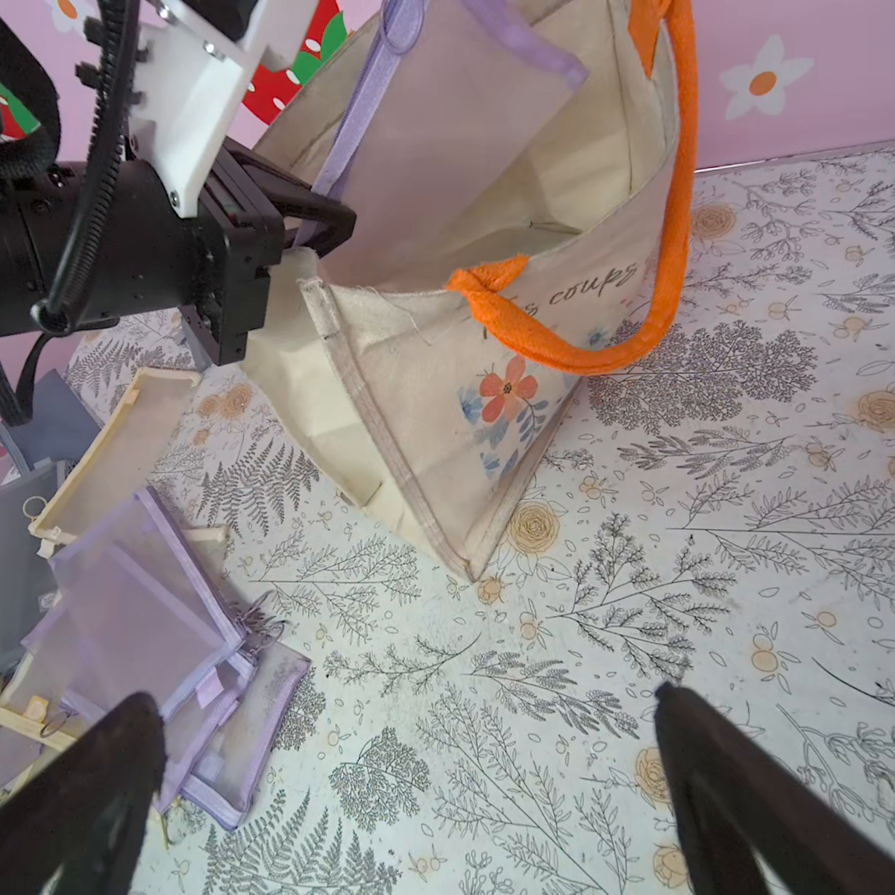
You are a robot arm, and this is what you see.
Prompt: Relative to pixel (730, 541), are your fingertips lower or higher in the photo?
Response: Lower

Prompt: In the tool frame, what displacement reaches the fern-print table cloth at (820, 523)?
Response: Right: 264 mm, down: 102 mm and forward: 205 mm

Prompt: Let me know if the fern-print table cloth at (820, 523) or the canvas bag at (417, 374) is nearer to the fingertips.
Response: The canvas bag

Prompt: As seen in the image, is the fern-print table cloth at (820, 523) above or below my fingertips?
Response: Above

